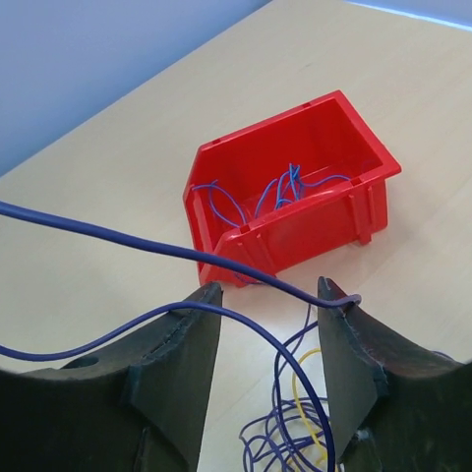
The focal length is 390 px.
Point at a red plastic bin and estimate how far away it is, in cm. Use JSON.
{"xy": [323, 135], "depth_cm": 37.4}
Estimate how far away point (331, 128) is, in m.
0.366
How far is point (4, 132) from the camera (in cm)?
57.8
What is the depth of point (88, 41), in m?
0.585
